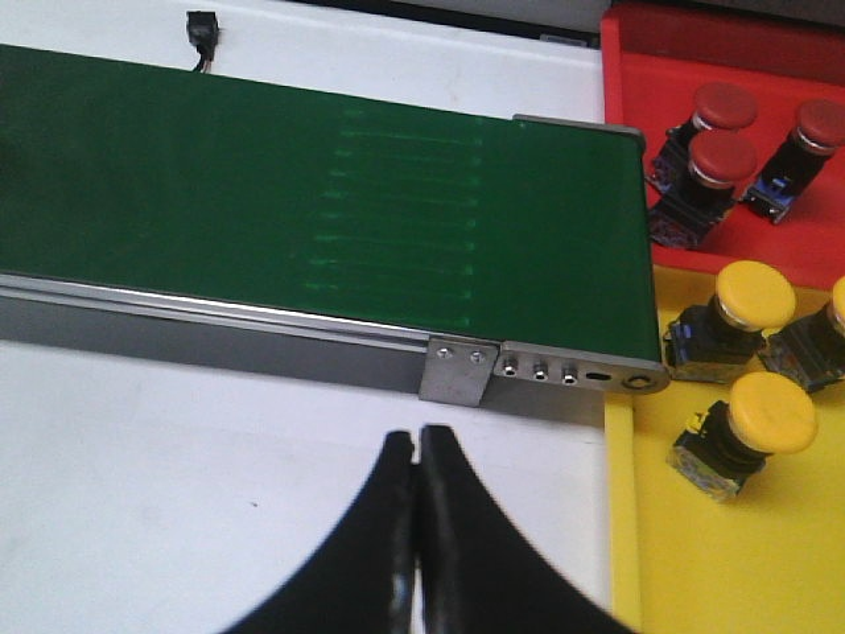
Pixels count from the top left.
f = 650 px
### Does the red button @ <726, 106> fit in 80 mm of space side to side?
Yep

